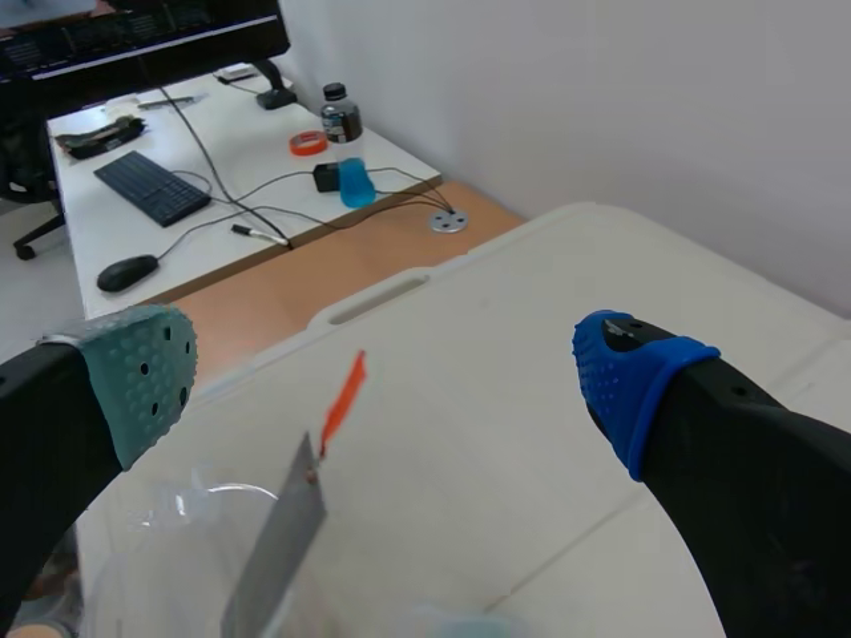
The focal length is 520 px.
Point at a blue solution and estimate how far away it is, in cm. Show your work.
Location: (355, 185)
Edges: (344, 161), (363, 205)
Span in pixels = √((363 - 344)² + (205 - 161)²) = 48 px
True span ≈ 8.8 cm
Depth = focal length × true span / span in pixels = 520 × 8.8 / 48 = 95.3 cm
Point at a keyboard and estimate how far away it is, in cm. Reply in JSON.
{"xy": [166, 198], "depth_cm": 108.4}
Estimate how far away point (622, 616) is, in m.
0.273
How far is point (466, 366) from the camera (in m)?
0.408
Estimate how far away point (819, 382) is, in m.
0.359
